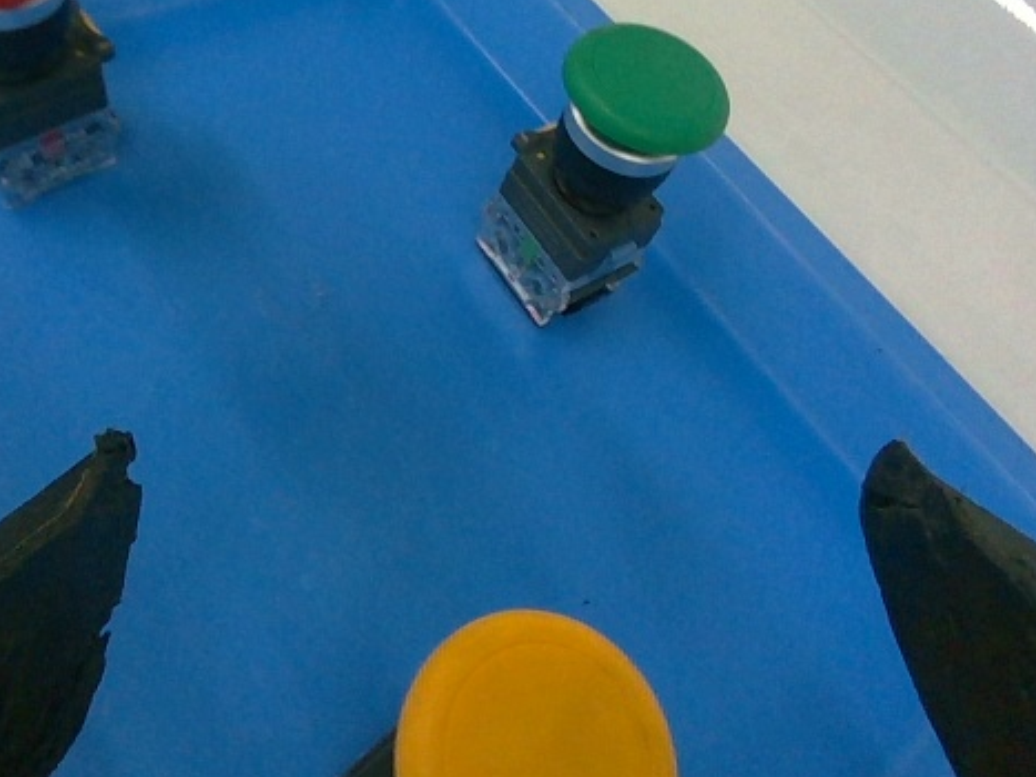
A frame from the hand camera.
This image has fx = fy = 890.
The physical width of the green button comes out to 38 mm.
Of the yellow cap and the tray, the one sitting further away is the tray.
